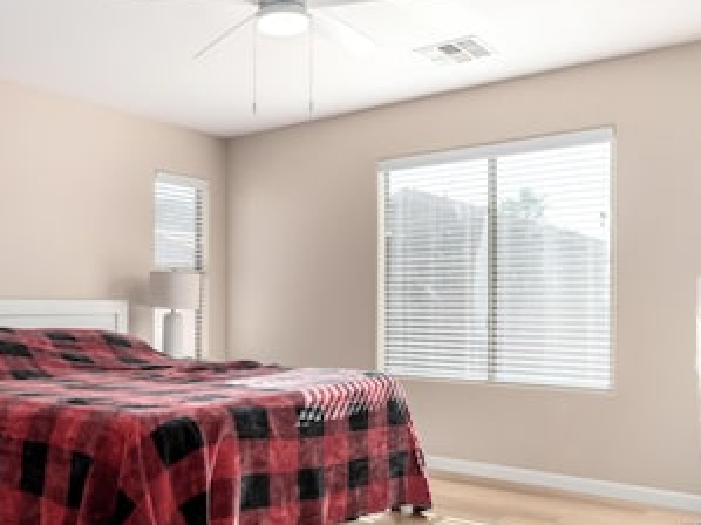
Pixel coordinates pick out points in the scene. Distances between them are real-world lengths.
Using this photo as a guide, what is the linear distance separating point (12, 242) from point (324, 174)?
2231mm

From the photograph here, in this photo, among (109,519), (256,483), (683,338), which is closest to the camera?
(109,519)

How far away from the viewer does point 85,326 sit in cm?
463

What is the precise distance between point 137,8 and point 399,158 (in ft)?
7.35

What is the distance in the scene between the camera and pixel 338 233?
5.39 m

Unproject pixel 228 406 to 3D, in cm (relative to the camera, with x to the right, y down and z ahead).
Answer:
(-43, 51, 259)

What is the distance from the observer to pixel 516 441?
4.61 metres

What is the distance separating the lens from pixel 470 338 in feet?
16.0

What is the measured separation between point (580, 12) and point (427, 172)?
1.62 meters

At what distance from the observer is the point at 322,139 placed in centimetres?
549

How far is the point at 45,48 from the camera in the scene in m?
3.81

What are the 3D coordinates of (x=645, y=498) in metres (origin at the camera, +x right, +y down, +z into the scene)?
(1.52, 1.24, 4.17)

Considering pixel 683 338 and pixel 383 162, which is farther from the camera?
pixel 383 162

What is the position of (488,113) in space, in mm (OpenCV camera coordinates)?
(819, -909, 4800)

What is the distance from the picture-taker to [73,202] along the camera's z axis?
15.5 ft

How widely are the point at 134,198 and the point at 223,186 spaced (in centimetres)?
96

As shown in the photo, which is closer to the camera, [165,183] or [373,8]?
[373,8]

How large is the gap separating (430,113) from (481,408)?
6.27 feet

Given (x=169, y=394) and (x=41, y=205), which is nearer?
(x=169, y=394)

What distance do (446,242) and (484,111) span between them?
0.85m

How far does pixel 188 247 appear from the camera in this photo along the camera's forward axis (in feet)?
18.5

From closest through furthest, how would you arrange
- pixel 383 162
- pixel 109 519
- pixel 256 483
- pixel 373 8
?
1. pixel 109 519
2. pixel 256 483
3. pixel 373 8
4. pixel 383 162

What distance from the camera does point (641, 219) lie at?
4298 millimetres
